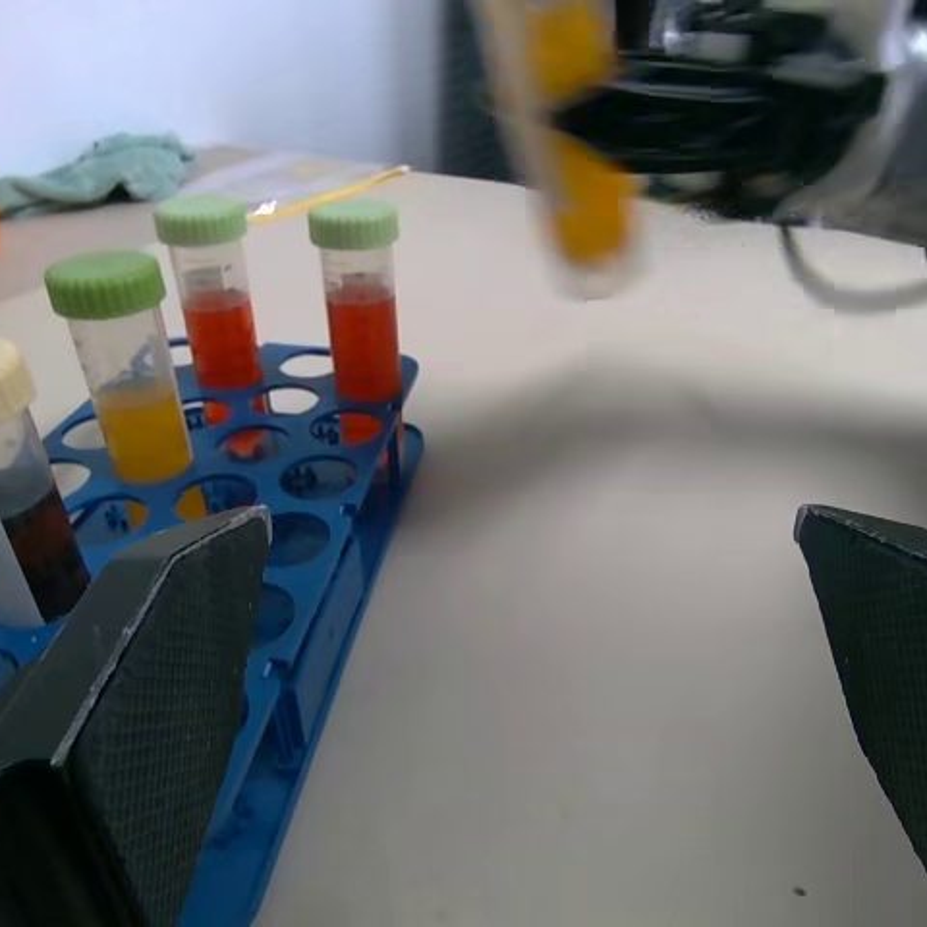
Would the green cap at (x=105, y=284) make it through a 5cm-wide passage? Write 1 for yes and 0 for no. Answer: 1
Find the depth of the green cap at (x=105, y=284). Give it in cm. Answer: roughly 23cm
